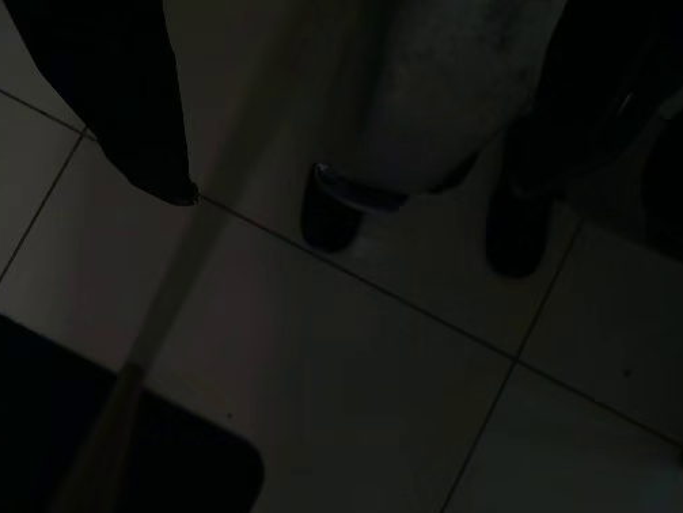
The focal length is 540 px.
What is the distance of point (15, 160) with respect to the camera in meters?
0.633

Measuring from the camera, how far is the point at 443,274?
654mm

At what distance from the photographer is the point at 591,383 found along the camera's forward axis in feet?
2.171

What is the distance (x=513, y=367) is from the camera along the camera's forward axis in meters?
0.656

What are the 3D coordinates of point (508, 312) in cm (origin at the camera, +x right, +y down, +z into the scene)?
(19.9, 6.8, 65.7)

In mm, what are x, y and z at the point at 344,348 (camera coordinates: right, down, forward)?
(3, 109, 643)

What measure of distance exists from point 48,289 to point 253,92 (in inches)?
13.30

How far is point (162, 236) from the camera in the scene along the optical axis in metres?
0.636

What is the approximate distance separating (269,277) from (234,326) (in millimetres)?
71

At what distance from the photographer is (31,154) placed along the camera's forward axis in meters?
0.635

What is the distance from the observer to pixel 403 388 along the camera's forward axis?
0.646 metres

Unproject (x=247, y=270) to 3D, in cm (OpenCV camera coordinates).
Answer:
(-11.1, 1.7, 63.9)

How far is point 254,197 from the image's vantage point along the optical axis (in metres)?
0.642

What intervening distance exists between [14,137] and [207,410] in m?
0.403

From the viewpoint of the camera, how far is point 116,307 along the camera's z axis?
62.8 centimetres

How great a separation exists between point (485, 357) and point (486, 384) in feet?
0.106

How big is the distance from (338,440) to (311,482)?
59 mm

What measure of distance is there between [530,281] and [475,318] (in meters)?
0.079
